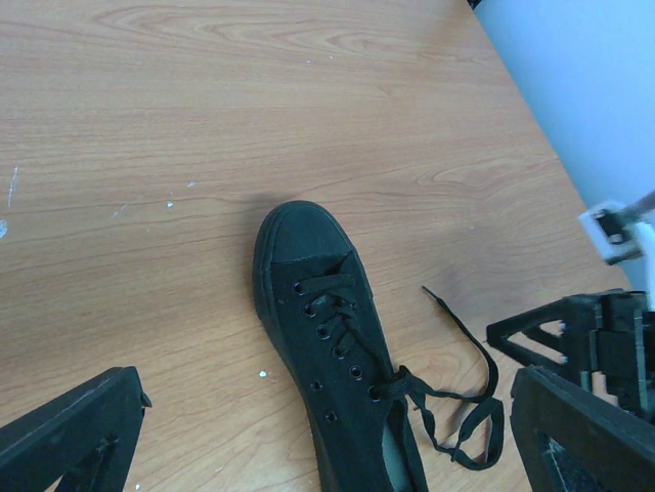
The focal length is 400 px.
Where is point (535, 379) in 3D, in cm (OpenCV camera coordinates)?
(4.5, 2.8, 8.4)

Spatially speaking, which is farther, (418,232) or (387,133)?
(387,133)

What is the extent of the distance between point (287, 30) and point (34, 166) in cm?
29.5

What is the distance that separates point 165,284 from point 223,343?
0.186 ft

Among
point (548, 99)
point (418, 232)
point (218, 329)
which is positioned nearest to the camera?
point (218, 329)

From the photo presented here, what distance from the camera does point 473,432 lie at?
34.0 cm

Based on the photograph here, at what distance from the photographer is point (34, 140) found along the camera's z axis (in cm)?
26.9

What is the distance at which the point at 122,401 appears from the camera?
3.45 inches

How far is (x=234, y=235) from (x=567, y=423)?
0.872ft

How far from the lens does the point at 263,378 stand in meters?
0.28

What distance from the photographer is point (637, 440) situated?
0.203 feet

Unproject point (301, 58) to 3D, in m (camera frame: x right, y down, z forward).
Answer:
(-0.024, -0.202, 0.427)

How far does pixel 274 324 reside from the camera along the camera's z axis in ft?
0.89

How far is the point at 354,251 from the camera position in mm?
312

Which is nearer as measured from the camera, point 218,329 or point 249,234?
point 218,329

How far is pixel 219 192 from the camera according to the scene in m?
0.32

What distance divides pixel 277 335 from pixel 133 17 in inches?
11.98

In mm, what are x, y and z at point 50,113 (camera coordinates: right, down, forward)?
(-194, -96, 282)

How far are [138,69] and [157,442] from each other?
0.28 m

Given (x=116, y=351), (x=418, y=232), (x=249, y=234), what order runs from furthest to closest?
1. (x=418, y=232)
2. (x=249, y=234)
3. (x=116, y=351)

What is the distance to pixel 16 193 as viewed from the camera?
252 millimetres

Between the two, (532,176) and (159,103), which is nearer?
(159,103)

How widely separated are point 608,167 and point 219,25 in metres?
0.60
